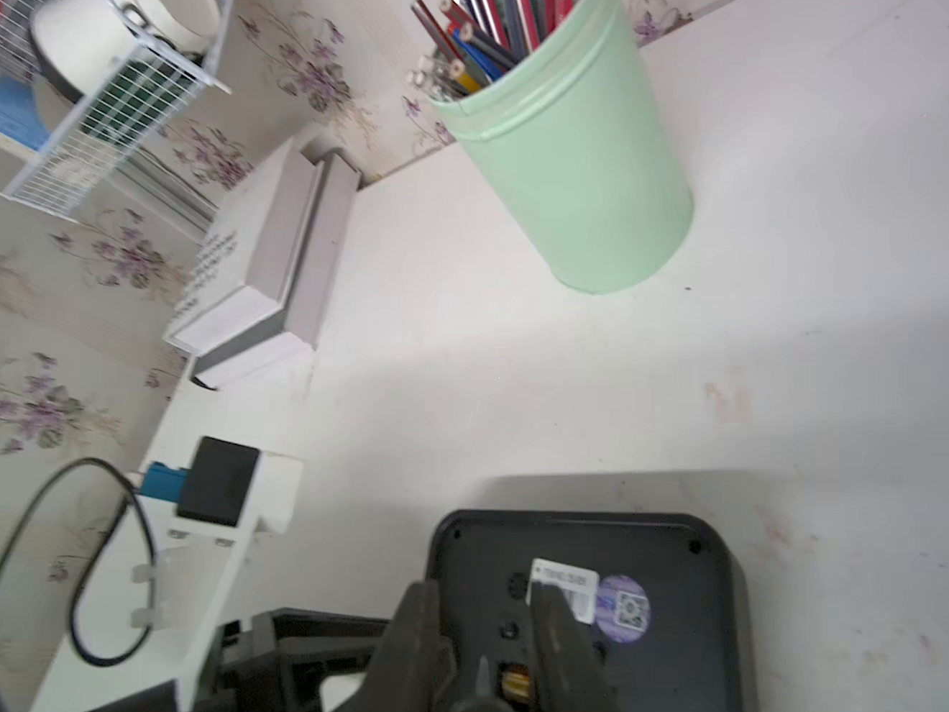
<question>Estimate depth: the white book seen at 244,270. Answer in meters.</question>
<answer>0.473 meters.</answer>
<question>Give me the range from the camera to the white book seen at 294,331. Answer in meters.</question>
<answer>0.486 meters.</answer>
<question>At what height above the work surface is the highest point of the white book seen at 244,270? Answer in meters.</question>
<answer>0.089 meters.</answer>
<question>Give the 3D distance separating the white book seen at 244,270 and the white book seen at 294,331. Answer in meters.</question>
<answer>0.072 meters.</answer>
